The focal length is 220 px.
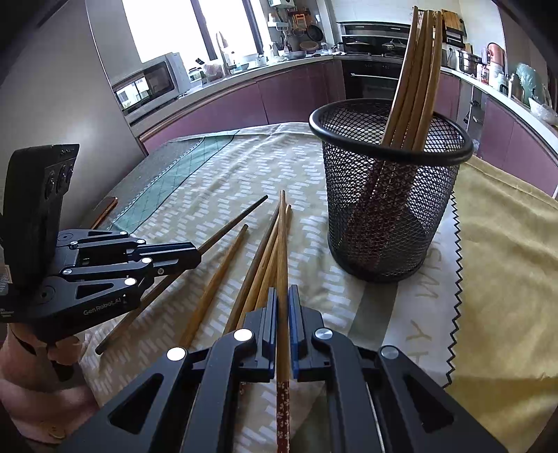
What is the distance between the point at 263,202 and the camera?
0.216 meters

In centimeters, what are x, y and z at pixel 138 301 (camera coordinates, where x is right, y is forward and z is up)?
(-8.7, 10.6, -3.7)

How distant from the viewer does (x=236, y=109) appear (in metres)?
0.901

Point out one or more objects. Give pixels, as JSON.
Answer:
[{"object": "mesh holder", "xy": [391, 188]}]

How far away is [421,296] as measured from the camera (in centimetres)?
11.9

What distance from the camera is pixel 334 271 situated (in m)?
0.150

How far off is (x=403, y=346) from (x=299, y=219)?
133mm

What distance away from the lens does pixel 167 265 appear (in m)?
0.143

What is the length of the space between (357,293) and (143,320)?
17.9 centimetres

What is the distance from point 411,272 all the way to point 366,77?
2.371 m

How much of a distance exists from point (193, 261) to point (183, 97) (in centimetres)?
81.5

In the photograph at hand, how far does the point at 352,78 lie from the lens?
1662 mm

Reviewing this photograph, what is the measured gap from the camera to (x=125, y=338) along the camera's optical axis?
14.3 centimetres

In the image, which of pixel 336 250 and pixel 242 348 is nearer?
pixel 242 348

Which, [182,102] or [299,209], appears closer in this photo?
[299,209]

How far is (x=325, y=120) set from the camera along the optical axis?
110mm

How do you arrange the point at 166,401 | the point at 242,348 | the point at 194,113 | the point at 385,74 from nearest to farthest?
the point at 166,401 → the point at 242,348 → the point at 194,113 → the point at 385,74

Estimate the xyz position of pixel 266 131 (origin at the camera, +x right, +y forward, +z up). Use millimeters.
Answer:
(-23, 332, 188)
